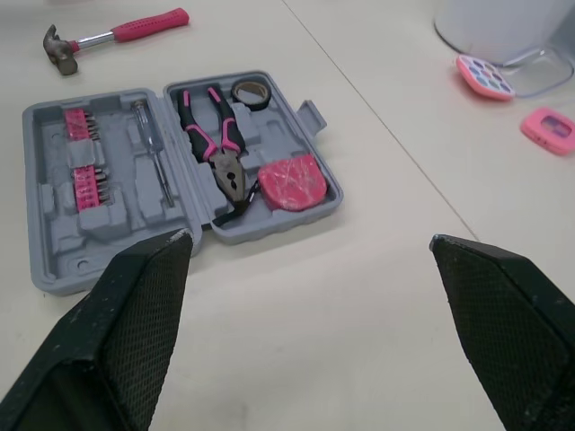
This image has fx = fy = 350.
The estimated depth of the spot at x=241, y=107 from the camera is 368 mm.
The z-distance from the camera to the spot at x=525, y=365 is 65 mm.
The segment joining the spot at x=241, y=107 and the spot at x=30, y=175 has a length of 199 mm.
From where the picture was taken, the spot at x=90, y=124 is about 339 mm away.
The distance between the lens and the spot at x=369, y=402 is 244 mm.
